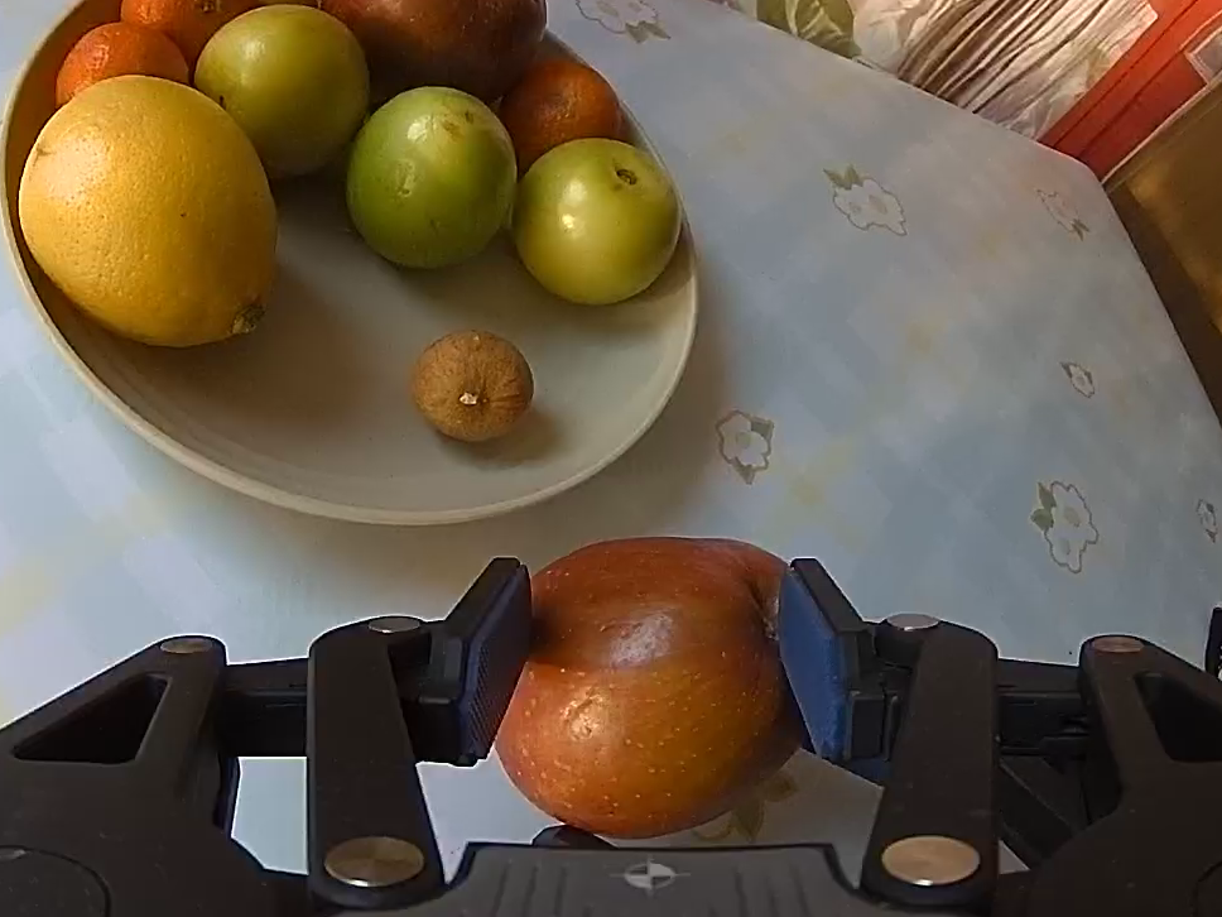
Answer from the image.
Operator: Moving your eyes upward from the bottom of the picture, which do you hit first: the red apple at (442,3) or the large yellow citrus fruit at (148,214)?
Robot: The large yellow citrus fruit.
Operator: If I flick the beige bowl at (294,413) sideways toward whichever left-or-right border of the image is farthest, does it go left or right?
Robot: Right.
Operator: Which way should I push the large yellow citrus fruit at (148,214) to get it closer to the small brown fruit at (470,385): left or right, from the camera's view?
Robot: Right.
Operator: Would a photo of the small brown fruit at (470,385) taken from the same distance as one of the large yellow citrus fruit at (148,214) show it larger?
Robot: No.
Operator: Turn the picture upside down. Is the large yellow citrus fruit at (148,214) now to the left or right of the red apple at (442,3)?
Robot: Right.
